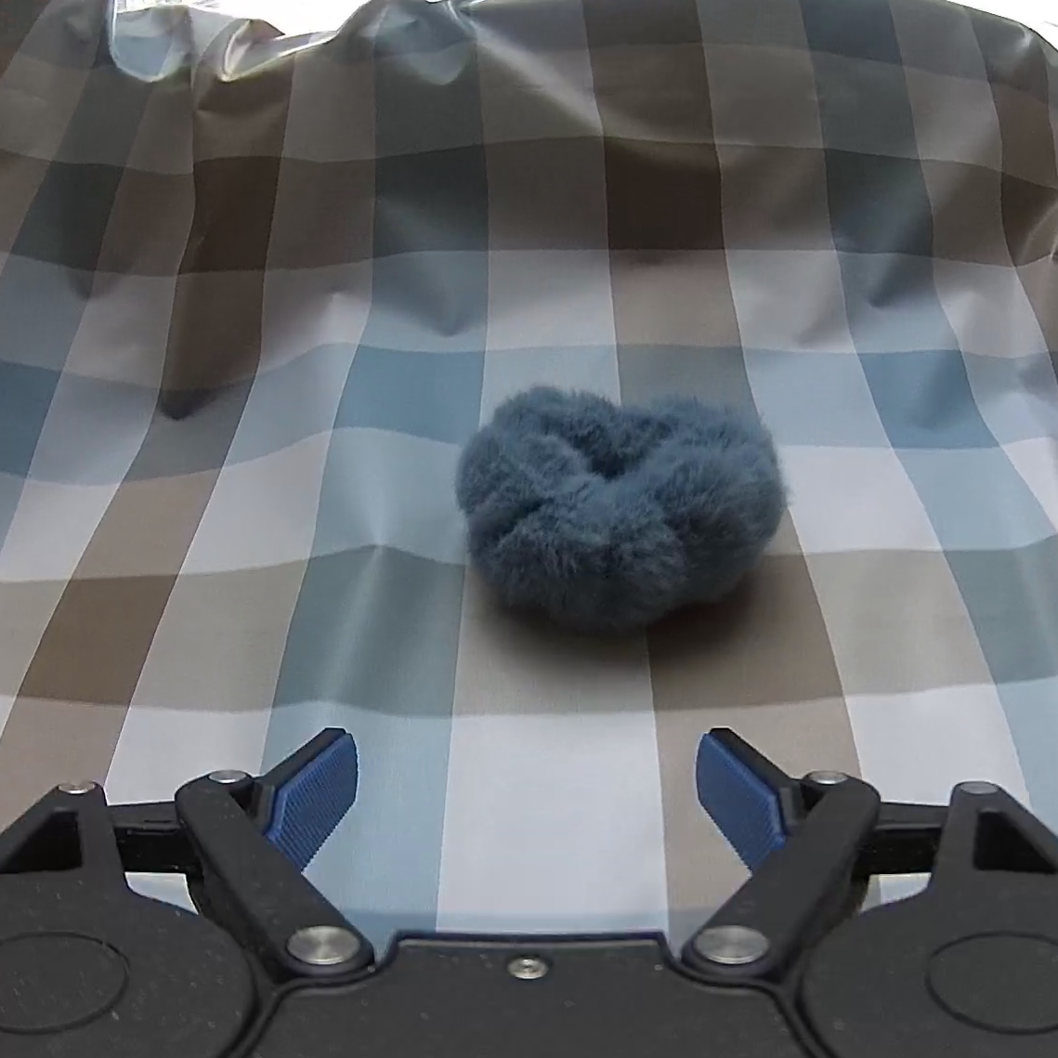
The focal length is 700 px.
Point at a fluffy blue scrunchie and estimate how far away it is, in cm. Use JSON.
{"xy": [608, 516], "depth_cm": 20.7}
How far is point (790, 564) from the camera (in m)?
0.242
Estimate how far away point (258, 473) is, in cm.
28.9
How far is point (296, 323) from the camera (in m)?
0.333
